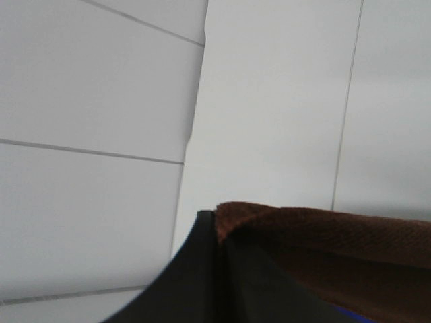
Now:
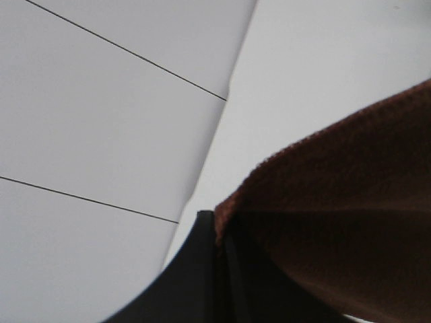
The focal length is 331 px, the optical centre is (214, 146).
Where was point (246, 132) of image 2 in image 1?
[228, 66]
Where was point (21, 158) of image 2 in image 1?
[38, 119]
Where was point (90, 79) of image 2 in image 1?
[83, 40]
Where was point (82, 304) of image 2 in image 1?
[116, 242]
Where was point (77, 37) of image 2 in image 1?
[65, 3]
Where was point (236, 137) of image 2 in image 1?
[220, 74]
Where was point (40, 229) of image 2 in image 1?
[67, 180]
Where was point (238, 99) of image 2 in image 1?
[215, 41]
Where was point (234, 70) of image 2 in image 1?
[205, 19]
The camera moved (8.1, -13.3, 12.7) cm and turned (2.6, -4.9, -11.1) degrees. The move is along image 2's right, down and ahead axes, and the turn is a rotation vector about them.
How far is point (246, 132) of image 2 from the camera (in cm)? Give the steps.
Match in image 1: (228, 66)
Lens distortion: small
Corrected for the turn = (228, 66) rotated by (-2.6, 4.9, 11.1) degrees = (270, 88)
Disparity in y = 88 - 132 = -44 px
Pixels from centre = 88 - 146 = -58 px
Depth = (focal length × move down - pixels from centre × move ahead) / disparity = (331 × (-13.3) - (-58) × 12.7) / (-44) = (-4402.3 - (-736.6)) / (-44) = -3665.7 / (-44) = 83.3 cm
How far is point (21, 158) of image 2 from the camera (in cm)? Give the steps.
Match in image 1: (38, 119)
Lens distortion: small
Corrected for the turn = (38, 119) rotated by (-2.6, 4.9, 11.1) degrees = (80, 106)
Disparity in x = 80 - 21 = 59 px
Pixels from centre = 80 - 214 = -134 px
Depth = (focal length × move right - pixels from centre × move ahead) / disparity = (331 × 8.1 - (-134) × 12.7) / 59 = (2681.1 - (-1701.8)) / 59 = 4382.9 / 59 = 74.3 cm
